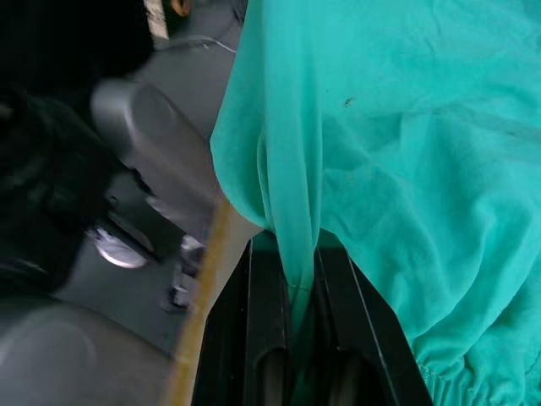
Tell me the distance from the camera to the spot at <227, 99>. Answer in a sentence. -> It's 0.092 m away.
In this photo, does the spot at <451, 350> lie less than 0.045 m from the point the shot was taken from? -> no
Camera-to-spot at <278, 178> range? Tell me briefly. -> Somewhere near 0.074 m.
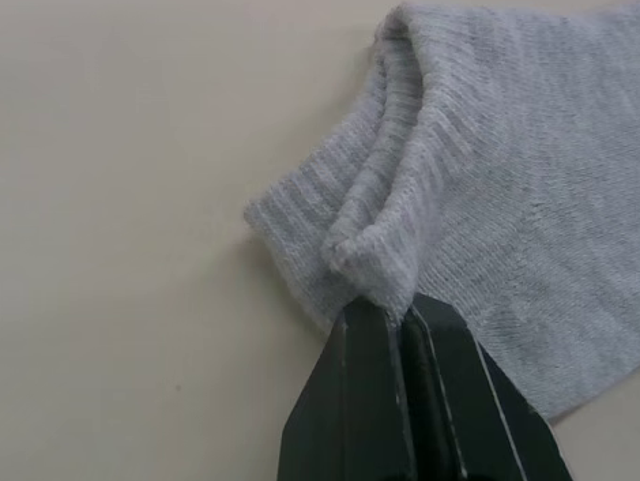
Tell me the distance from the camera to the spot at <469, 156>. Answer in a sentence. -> It's 0.102 m away.
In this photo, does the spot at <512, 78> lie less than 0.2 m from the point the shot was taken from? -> yes
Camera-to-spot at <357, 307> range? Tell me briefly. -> Somewhere near 0.082 m.
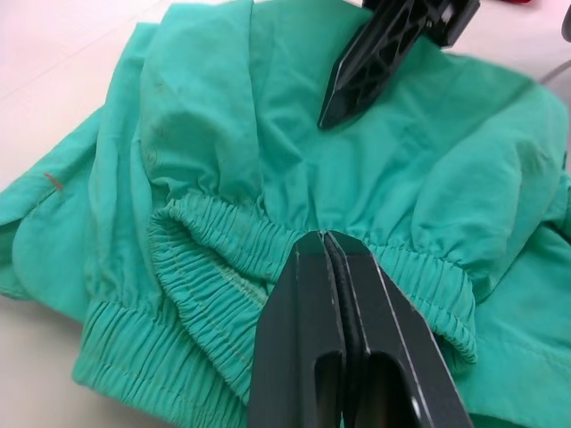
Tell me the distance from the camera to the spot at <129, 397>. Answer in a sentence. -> It's 0.081 m away.
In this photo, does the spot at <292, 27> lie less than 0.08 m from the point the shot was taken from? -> no
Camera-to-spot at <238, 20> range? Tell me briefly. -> Somewhere near 0.139 m.
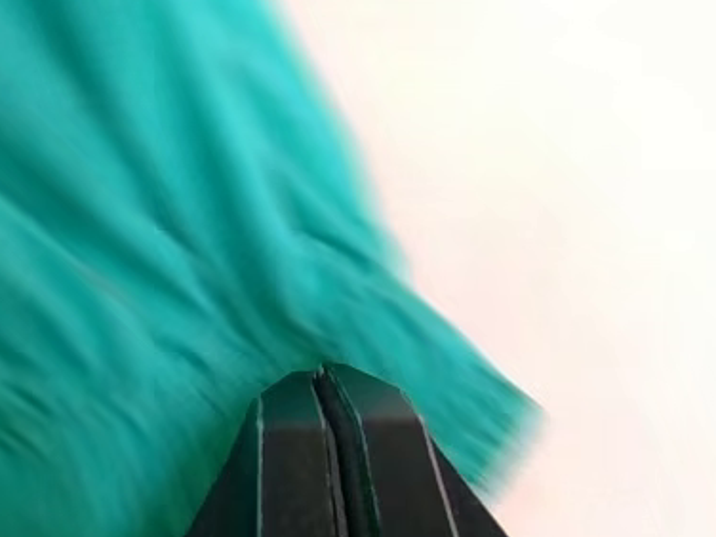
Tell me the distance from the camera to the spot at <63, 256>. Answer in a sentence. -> It's 0.088 m away.
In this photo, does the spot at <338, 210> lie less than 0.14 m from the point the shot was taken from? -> yes
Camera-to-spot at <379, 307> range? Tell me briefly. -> Somewhere near 0.102 m.
